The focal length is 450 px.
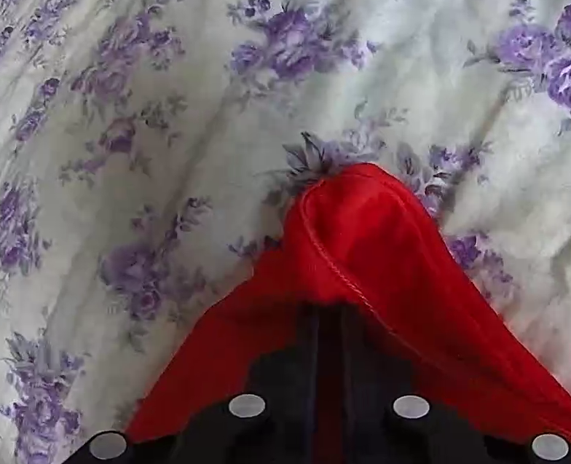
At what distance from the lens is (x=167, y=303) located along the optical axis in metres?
0.149

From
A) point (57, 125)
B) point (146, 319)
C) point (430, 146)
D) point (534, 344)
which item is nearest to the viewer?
point (534, 344)

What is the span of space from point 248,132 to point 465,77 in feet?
0.253

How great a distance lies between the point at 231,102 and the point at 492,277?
113mm

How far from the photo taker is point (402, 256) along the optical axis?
11.5cm

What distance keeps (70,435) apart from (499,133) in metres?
0.189

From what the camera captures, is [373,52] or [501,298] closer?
[501,298]

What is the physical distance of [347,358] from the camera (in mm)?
90

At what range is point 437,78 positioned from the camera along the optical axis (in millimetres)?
135

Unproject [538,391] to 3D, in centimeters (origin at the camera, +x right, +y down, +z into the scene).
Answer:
(6.0, 4.0, 9.2)

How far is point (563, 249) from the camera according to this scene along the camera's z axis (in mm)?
103

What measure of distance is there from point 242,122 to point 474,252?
0.093 metres

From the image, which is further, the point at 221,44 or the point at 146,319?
the point at 221,44

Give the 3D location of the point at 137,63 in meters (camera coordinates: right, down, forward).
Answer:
(-0.066, -0.073, 0.180)

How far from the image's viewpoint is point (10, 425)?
0.538 ft

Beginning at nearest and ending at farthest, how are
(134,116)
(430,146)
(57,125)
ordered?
(430,146)
(134,116)
(57,125)

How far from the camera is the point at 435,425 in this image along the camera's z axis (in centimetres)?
6.8

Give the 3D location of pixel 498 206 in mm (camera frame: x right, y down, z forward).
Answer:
(59, -7, 114)

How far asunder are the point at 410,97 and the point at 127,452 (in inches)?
4.99

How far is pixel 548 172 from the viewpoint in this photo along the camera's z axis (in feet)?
0.362

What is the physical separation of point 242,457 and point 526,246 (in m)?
0.089

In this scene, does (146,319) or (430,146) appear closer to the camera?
(430,146)

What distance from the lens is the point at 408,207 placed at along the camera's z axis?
0.385ft
